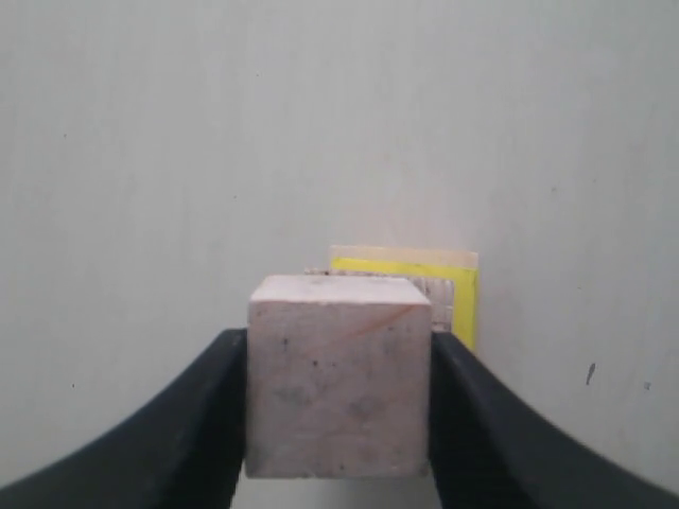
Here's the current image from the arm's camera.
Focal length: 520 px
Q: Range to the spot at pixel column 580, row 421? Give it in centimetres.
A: Maybe 32.4 cm.
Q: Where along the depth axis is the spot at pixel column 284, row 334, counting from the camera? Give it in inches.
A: Its depth is about 4.3 in.
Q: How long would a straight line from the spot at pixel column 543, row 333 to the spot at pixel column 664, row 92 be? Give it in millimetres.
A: ~170 mm
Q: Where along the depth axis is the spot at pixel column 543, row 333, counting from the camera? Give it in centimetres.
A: I'd estimate 33.2 cm.
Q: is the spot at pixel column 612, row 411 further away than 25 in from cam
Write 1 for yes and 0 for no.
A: 0
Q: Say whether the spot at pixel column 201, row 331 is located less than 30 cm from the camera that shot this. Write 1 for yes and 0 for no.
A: 0
